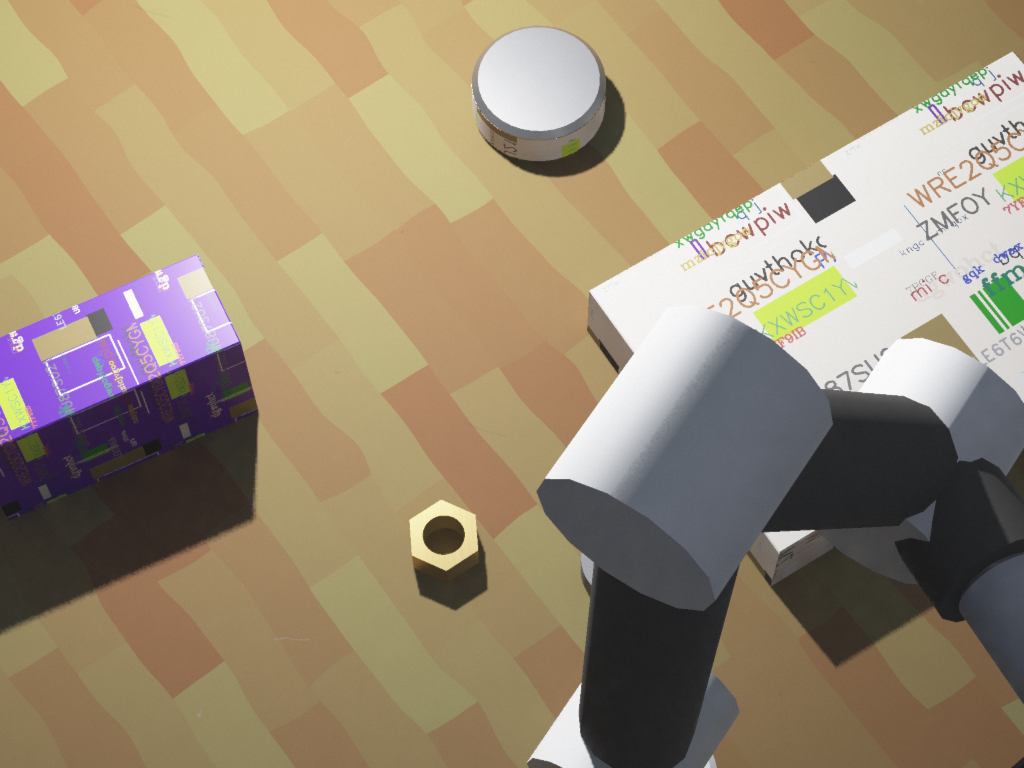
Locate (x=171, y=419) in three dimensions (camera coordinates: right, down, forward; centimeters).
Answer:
(-20.0, 2.1, 135.9)

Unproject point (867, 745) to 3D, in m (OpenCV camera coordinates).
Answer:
(0.201, 0.205, 1.313)

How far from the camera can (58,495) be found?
1375mm

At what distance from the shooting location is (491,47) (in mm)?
1472

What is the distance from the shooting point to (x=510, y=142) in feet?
4.783

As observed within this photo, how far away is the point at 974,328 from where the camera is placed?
4.471 feet

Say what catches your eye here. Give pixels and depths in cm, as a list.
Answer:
- nut (437, 521): 135.9 cm

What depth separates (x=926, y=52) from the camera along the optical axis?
1509mm

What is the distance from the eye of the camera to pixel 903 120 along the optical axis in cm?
142.3

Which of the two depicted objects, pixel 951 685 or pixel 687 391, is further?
pixel 951 685

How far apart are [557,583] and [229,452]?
0.701ft

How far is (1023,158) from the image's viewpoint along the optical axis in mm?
1411

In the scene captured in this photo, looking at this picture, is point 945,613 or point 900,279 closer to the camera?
point 945,613

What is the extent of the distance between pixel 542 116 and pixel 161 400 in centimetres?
30.6

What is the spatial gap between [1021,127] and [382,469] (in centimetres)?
44.3

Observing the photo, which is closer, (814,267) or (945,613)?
(945,613)

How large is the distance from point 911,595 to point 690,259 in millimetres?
237

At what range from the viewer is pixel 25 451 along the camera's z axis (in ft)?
4.296
